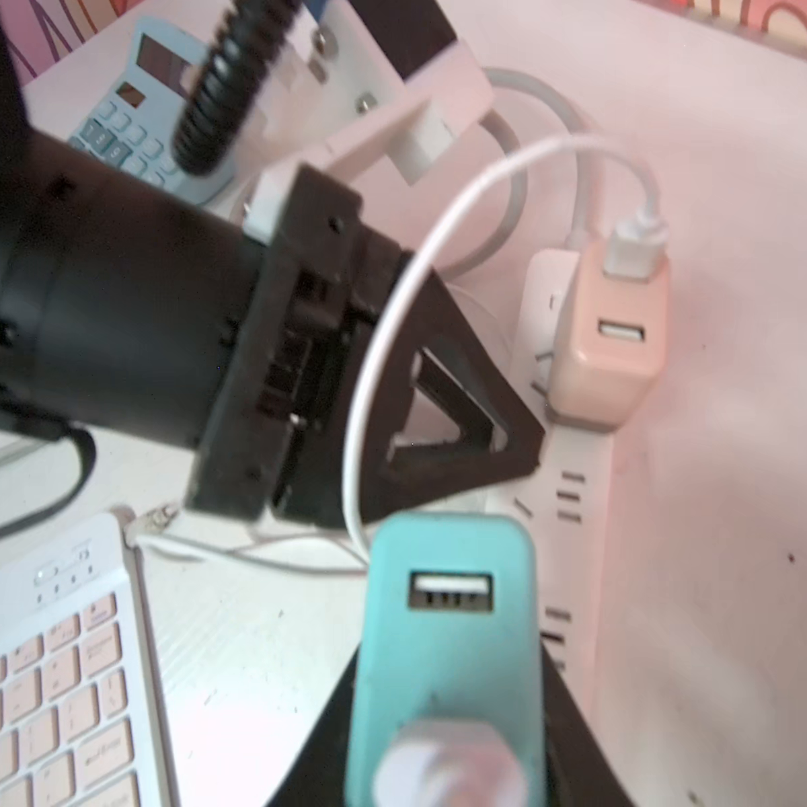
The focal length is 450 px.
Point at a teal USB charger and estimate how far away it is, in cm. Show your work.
Position in the image: (450, 657)
Opposite edges: (358, 660), (540, 660)
Apparent span = 540 − 358 = 182 px
Physical span ≈ 2.8 cm
Depth = focal length × physical span ÷ apparent span = 450 × 2.8 ÷ 182 = 6.9 cm
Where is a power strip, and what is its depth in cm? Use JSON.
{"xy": [558, 502], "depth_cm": 15.1}
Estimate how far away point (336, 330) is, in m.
0.10
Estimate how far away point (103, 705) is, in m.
0.17
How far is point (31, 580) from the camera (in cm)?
20.1
